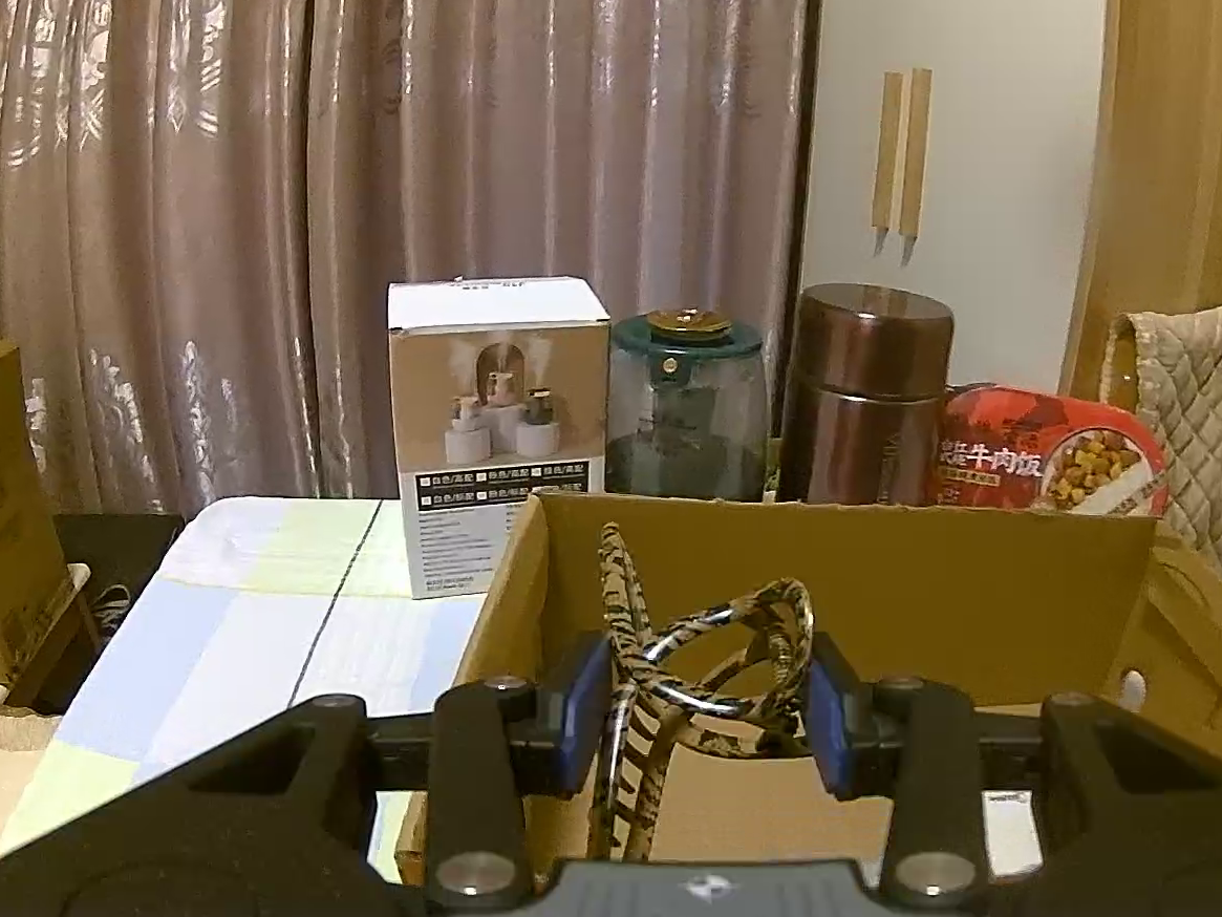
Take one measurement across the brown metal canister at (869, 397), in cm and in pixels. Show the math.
Physical size: about 11.0 cm
Endpoints: (787, 387), (943, 406)
Apparent size = sqrt((943 - 787)^2 + (406 - 387)^2) = 157 px
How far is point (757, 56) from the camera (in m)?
1.268
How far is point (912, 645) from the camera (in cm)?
39.6
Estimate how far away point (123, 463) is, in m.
1.292
